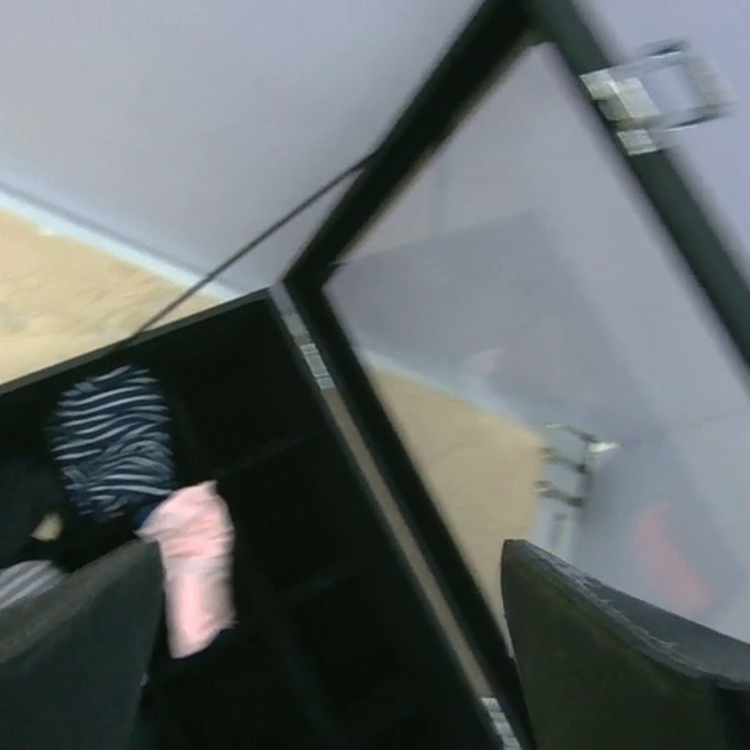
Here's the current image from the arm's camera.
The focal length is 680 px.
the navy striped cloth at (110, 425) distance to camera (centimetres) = 39.1
